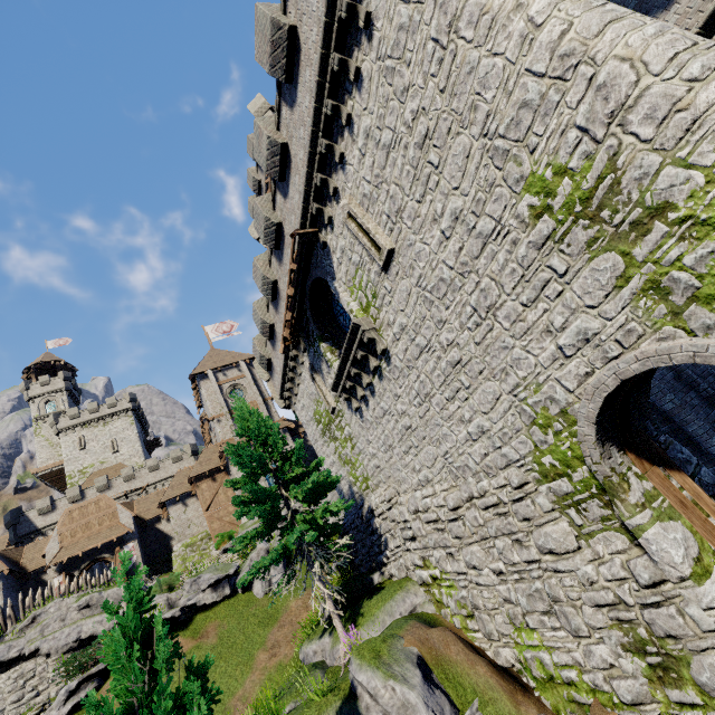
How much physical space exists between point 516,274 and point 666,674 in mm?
7220

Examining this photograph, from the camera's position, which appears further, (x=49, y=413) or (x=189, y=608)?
(x=49, y=413)

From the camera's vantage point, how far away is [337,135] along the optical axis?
10.3 m

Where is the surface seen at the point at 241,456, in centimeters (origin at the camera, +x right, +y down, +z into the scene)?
(-470, 402, 1453)

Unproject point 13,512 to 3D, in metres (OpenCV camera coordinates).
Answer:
(-40.93, 18.44, 42.59)

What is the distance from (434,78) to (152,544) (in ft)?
138

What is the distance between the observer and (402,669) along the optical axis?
799 cm

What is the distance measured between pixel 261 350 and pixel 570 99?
18671 millimetres

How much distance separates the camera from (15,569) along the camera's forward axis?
2995 cm

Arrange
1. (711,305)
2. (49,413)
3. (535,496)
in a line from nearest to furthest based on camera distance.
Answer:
(711,305) → (535,496) → (49,413)

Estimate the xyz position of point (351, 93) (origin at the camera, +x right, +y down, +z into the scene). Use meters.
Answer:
(-0.16, -6.86, 9.28)

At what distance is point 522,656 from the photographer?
8.34 meters

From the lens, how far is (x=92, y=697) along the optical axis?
4.42 m

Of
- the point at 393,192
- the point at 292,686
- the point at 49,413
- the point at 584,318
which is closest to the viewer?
the point at 584,318

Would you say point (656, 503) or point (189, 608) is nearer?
point (656, 503)

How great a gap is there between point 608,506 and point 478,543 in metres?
3.87

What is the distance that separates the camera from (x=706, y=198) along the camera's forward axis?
4355 millimetres

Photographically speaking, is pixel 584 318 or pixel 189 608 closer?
pixel 584 318

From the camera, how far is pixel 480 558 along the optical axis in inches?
367

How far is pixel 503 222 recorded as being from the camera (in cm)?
671

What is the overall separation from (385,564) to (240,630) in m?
9.49

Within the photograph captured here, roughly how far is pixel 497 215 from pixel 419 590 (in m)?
11.6

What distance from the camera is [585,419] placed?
248 inches
